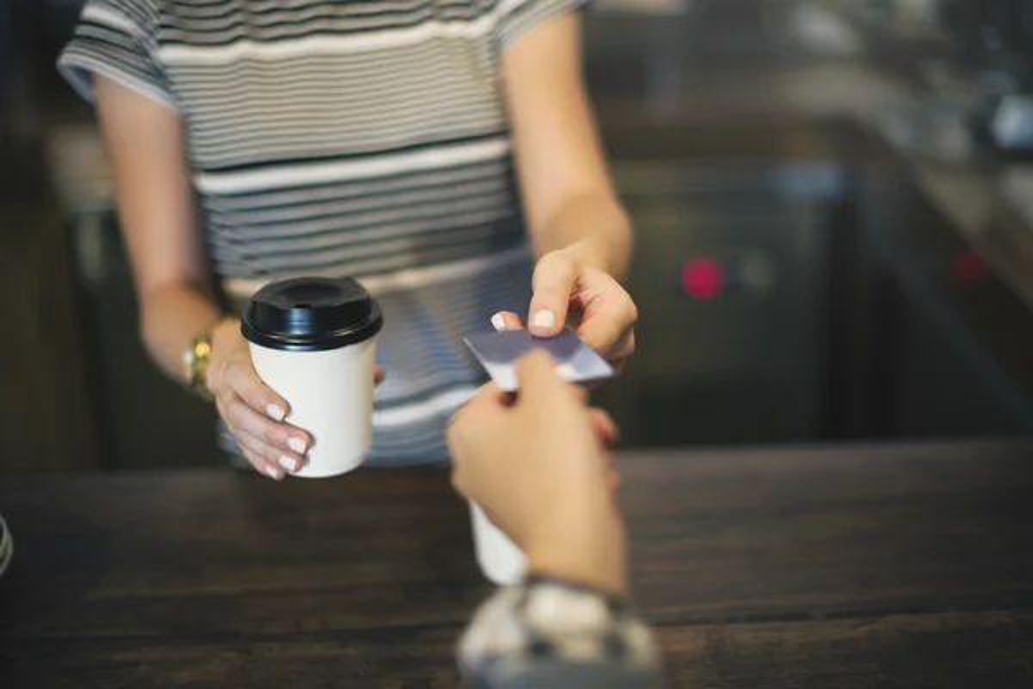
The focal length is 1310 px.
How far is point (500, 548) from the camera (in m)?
0.958
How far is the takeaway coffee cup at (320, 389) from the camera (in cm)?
84.0
